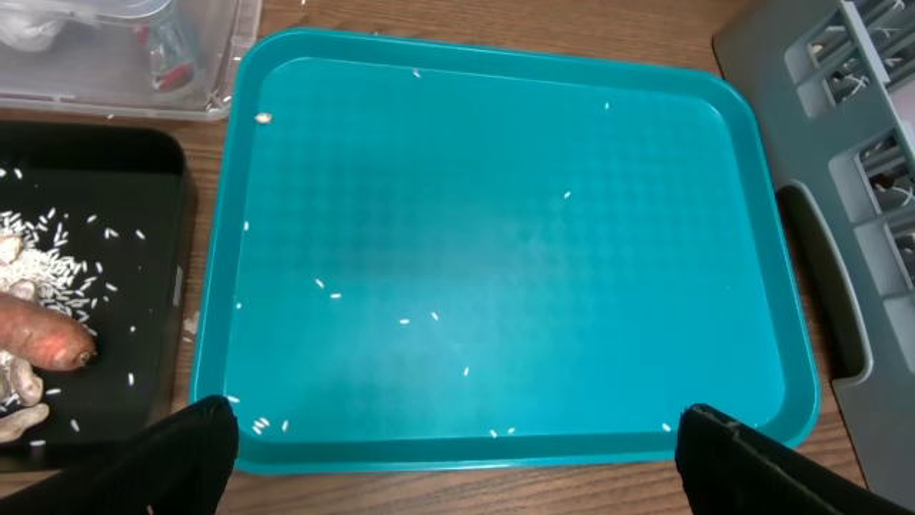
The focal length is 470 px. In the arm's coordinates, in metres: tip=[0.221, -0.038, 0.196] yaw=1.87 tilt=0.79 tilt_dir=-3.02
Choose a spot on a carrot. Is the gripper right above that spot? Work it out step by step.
Carrot: at (46, 338)
Spot straight below the gripper: (398, 416)
Error right in the picture: about -0.188 m
Error up in the picture: about 0.037 m
Picture right, in the arm's axes = (cos(yaw), sin(yaw)) = (cos(1.87), sin(1.87)) = (-0.295, 0.956)
Picture up, in the arm's axes = (-sin(yaw), cos(yaw)) = (-0.956, -0.295)
Move = error right * picture right + error up * picture up = -0.188 * (-0.295, 0.956) + 0.037 * (-0.956, -0.295) = (0.020, -0.191) m
New position = tip + move = (0.221, -0.038) + (0.020, -0.191) = (0.241, -0.229) m
Length of the move = sqrt(0.020^2 + (-0.191)^2) = 0.192 m
Lined up (within 0.02 m)? 0.192 >= 0.02, so no
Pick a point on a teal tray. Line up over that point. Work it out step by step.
Teal tray: at (519, 195)
Spot straight below the gripper: (398, 416)
Error right in the picture: about 0.082 m
Error up in the picture: about 0.156 m
Picture right, in the arm's axes = (cos(yaw), sin(yaw)) = (cos(1.87), sin(1.87)) = (-0.295, 0.956)
Picture up, in the arm's axes = (-sin(yaw), cos(yaw)) = (-0.956, -0.295)
Move = error right * picture right + error up * picture up = 0.082 * (-0.295, 0.956) + 0.156 * (-0.956, -0.295) = (-0.173, 0.032) m
New position = tip + move = (0.221, -0.038) + (-0.173, 0.032) = (0.048, -0.006) m
Length of the move = sqrt((-0.173)^2 + 0.032^2) = 0.176 m
Lined up already (within 0.02 m)? 0.176 >= 0.02, so no
